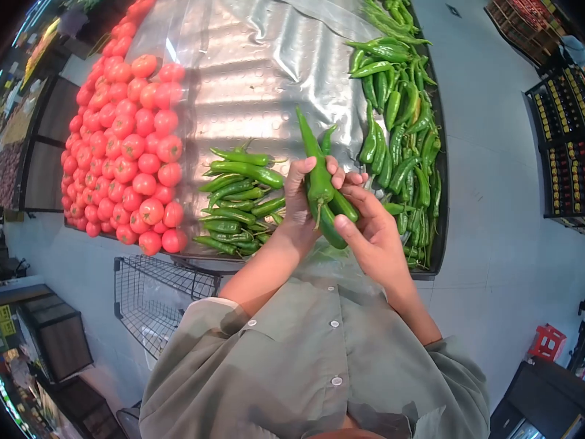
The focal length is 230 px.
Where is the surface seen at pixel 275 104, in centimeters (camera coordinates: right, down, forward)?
(-3.8, -26.0, 46.3)

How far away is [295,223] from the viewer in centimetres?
33.2

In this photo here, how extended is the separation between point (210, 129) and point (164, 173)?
0.523 feet

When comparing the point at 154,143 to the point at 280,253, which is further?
the point at 154,143

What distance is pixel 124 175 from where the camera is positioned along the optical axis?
18.81 inches

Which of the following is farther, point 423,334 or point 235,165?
point 235,165

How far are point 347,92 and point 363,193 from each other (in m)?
0.340

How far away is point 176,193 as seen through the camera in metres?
0.562

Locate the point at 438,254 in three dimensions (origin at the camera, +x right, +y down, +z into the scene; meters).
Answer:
(0.404, 0.094, 0.525)

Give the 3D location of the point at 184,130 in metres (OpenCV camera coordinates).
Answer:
(-0.278, -0.230, 0.503)

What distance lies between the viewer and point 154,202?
51.2 centimetres

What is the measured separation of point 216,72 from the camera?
0.441 metres

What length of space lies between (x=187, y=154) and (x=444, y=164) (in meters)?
0.718

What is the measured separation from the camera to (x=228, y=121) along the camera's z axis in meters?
0.494

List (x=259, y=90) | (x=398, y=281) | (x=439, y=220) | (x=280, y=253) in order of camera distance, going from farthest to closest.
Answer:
(x=439, y=220) → (x=259, y=90) → (x=280, y=253) → (x=398, y=281)

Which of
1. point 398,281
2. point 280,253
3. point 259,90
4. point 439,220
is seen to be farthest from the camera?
point 439,220

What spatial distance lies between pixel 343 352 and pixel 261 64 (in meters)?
0.562

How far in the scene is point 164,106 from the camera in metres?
0.411

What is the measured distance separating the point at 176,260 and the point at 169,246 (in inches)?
36.51

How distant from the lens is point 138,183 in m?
0.470

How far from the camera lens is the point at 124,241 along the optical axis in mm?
563

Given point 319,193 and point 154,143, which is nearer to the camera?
point 319,193

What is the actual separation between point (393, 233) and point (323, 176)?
0.116 metres
